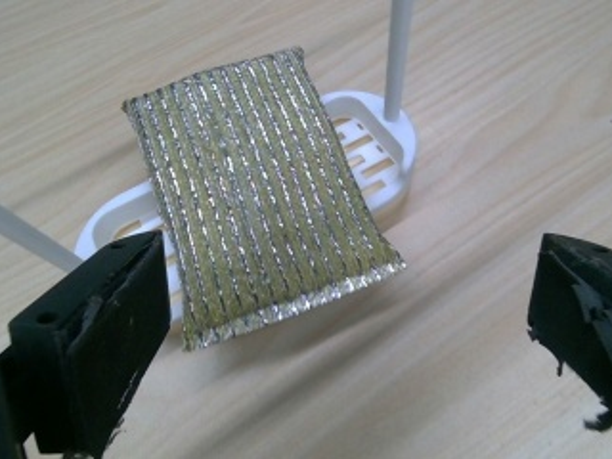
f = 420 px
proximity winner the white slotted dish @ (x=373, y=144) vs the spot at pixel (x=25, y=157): The white slotted dish @ (x=373, y=144).
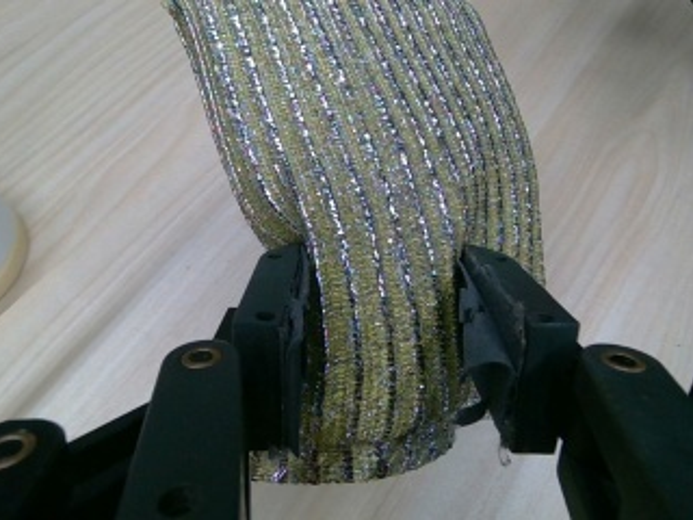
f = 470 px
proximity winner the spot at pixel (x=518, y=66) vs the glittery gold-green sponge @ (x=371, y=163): The glittery gold-green sponge @ (x=371, y=163).
